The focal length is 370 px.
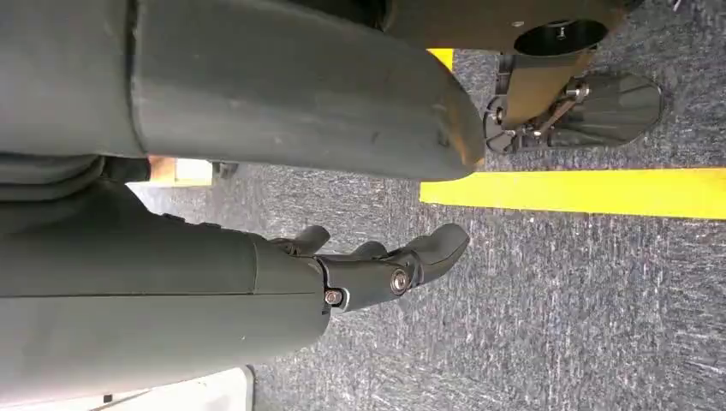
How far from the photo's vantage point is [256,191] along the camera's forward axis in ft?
3.92

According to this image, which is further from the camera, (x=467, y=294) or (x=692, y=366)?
(x=467, y=294)

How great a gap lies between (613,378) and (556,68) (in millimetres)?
460

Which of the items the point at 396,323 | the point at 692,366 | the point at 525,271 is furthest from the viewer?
the point at 396,323

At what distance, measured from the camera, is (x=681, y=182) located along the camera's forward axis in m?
0.46

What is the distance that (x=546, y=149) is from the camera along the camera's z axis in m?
0.57

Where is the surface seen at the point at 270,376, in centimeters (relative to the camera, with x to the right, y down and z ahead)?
(-27.9, 50.2, 110.0)

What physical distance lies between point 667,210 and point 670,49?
20.7 cm

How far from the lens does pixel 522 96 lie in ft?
1.16

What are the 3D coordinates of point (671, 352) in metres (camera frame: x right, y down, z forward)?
(0.393, 0.184, 0.468)

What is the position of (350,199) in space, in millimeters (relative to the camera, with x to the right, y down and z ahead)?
(-31, -20, 889)

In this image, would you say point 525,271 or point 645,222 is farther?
point 525,271

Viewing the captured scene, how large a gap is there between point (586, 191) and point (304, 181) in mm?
690

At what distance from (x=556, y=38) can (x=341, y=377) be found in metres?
0.85

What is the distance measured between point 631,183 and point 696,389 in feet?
0.86

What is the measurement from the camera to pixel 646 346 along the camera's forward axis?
48.6 centimetres

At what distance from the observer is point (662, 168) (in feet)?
1.56

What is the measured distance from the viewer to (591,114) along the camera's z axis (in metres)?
0.52

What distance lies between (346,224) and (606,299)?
54.9 centimetres

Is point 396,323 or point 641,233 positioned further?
point 396,323

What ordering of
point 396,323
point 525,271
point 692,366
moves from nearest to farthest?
point 692,366 → point 525,271 → point 396,323

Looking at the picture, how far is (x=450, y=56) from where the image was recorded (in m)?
0.71

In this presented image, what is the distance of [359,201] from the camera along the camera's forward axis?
870 millimetres
